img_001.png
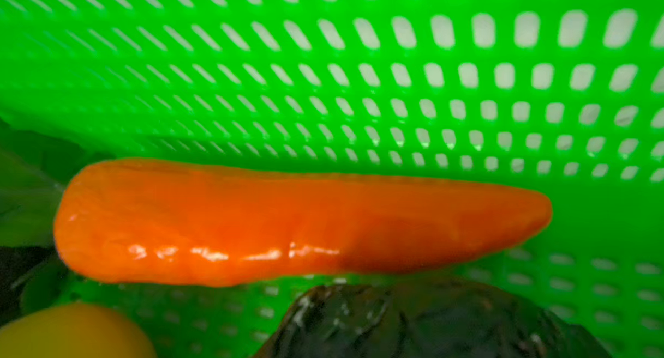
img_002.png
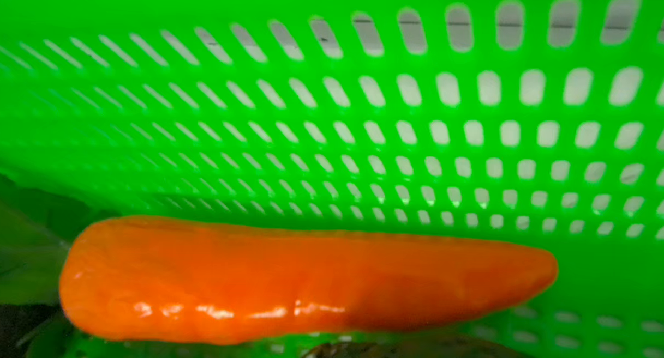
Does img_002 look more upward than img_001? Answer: yes
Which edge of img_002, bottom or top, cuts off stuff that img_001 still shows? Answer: bottom
